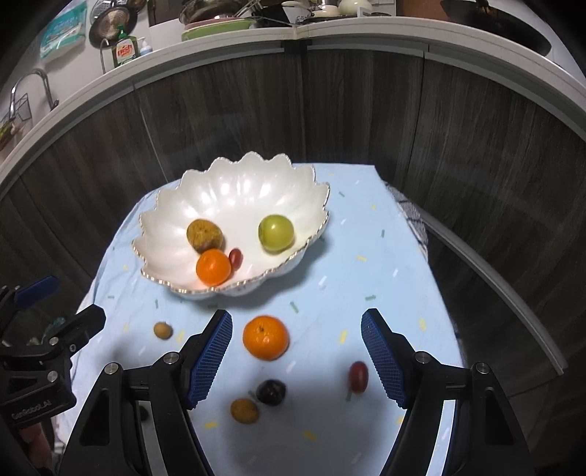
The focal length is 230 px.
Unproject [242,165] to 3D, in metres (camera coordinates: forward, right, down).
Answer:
(0.380, -0.097, -0.154)

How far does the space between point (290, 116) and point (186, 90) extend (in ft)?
1.04

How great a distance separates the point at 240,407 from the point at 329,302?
15.0cm

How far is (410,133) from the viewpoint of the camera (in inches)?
13.66

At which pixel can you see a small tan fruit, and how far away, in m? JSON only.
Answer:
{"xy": [162, 330], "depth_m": 0.224}

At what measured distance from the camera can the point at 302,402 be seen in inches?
7.17

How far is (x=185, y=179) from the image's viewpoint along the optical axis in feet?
1.17

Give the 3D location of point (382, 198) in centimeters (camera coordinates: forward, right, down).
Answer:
(36.3, 15.0, -9.1)

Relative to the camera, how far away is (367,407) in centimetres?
17.0

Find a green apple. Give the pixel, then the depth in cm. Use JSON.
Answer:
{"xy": [275, 232], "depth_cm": 27.5}

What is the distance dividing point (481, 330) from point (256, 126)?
775 mm

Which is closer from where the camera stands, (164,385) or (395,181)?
(164,385)

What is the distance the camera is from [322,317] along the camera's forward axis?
0.24 m

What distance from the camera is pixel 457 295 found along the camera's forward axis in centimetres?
40.3

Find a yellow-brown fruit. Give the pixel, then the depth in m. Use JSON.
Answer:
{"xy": [245, 411], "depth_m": 0.161}

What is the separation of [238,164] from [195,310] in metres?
0.26

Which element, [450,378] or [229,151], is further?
[229,151]

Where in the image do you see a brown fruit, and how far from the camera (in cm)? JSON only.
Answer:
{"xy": [204, 233], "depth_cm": 28.5}

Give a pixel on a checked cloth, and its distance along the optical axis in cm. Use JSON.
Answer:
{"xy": [414, 216], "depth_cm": 34.3}

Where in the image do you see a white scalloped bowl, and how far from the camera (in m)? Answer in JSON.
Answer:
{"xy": [173, 219], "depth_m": 0.336}

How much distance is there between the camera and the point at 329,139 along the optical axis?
56.5 centimetres

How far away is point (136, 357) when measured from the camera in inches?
8.28

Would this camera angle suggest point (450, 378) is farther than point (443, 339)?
No
